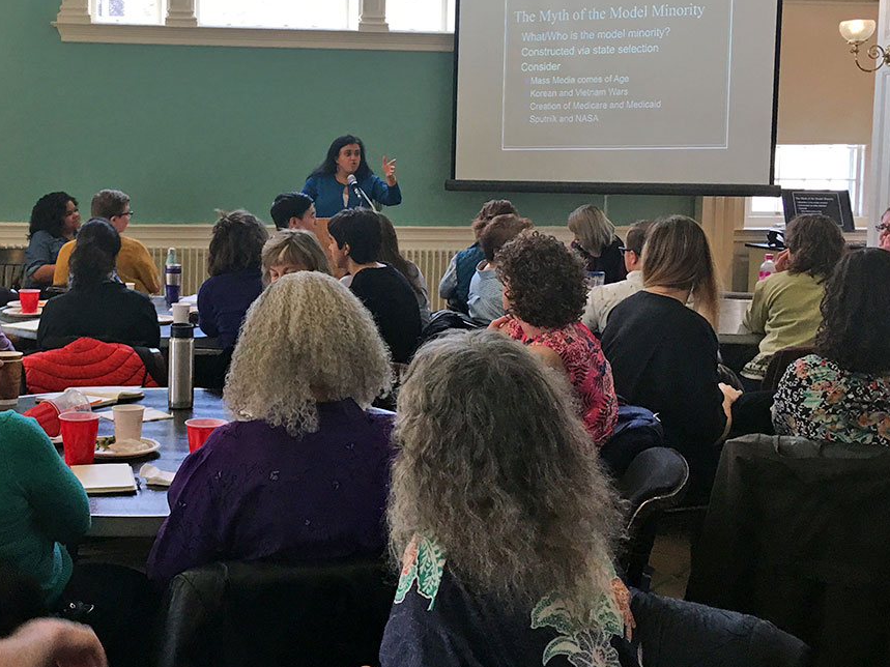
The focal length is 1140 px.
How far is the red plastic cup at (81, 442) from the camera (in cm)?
253.1
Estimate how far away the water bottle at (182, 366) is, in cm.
315.6
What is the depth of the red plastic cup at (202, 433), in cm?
260.4
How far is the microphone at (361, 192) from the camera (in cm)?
749.4
